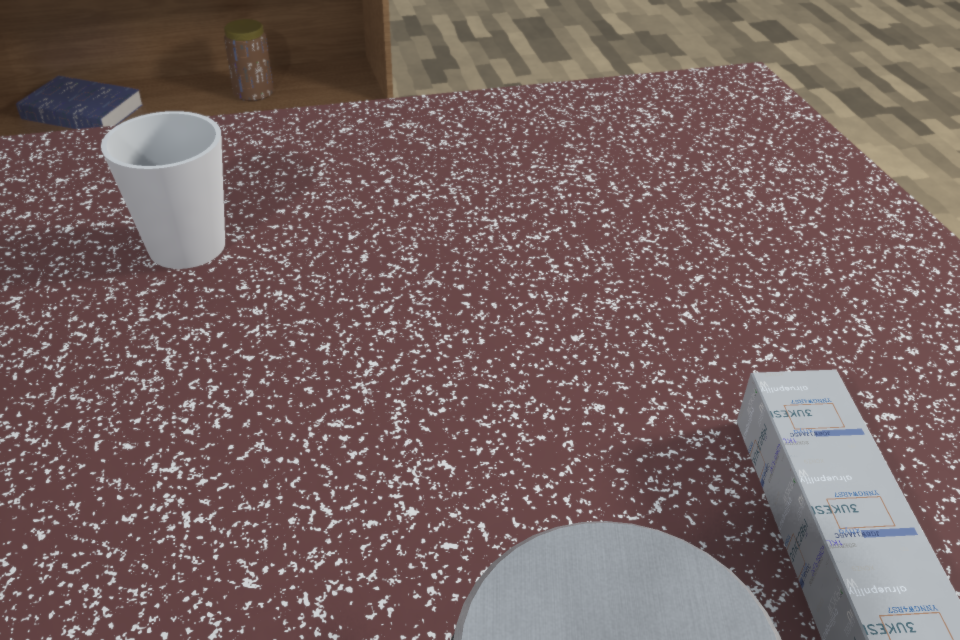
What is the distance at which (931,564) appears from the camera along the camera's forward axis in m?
0.363

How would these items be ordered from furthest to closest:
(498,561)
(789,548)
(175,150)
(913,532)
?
(175,150) → (789,548) → (913,532) → (498,561)

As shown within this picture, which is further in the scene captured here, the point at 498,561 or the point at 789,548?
the point at 789,548

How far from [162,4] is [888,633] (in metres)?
1.770

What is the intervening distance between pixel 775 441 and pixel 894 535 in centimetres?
6.5

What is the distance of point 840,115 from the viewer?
2385mm

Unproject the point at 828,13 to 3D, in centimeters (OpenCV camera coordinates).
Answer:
(111.9, -98.4, 291.3)

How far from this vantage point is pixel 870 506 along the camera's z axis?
38.4 centimetres

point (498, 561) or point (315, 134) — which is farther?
point (315, 134)

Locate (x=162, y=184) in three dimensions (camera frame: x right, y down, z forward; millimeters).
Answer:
(-179, -76, 512)

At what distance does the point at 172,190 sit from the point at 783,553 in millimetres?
375

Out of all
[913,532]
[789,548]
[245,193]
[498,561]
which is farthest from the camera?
[245,193]

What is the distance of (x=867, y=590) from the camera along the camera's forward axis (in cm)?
35.3

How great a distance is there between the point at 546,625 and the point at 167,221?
39.9 centimetres

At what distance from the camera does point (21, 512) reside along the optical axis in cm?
41.9

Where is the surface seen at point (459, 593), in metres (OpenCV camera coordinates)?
(-0.009, 0.118, 0.390)

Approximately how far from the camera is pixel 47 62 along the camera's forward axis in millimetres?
1765

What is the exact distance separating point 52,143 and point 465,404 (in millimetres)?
407

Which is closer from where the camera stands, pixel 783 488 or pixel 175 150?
pixel 783 488

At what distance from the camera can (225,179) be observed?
2.099 feet

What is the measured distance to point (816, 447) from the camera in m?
0.409

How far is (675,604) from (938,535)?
0.264 metres

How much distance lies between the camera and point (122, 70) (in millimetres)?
1816
